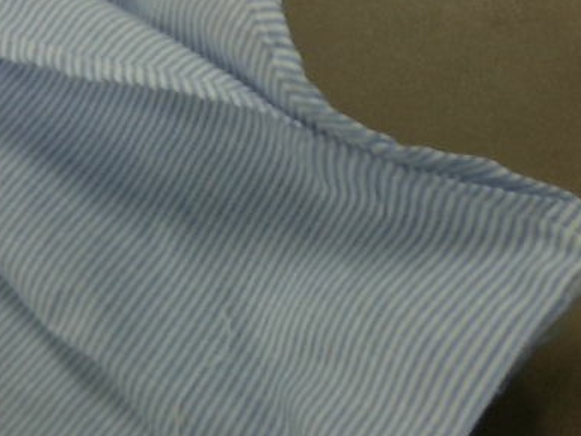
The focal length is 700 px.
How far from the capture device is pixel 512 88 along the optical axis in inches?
7.31

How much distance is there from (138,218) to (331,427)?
0.075 m

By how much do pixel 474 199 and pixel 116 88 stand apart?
10.4 centimetres

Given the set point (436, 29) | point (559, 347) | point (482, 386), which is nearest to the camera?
point (482, 386)

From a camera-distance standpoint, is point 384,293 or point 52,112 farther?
point 52,112

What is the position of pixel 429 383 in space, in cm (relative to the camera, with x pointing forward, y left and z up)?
(14.7, -2.9, -3.4)

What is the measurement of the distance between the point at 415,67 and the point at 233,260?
0.074m

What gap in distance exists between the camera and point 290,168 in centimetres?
17.4

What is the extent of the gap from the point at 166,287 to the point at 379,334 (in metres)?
0.058

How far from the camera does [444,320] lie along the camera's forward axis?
0.149 metres

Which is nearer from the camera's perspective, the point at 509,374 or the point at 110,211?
the point at 509,374

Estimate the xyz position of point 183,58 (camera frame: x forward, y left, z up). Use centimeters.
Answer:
(16.3, 2.5, 3.8)

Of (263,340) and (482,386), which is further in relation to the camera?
(263,340)

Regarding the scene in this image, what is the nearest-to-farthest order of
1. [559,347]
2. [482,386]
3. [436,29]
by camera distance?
[482,386] → [559,347] → [436,29]

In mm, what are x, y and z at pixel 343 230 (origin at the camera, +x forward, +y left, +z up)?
(168, -13, -3)

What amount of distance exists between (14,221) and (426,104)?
11.6 cm

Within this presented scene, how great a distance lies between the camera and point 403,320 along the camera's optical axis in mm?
154

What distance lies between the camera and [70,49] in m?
0.168

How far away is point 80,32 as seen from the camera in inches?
6.62

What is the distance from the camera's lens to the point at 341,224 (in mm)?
169

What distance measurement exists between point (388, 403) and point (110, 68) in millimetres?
97

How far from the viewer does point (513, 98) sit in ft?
0.607

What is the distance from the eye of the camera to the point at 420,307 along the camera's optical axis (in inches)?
6.04
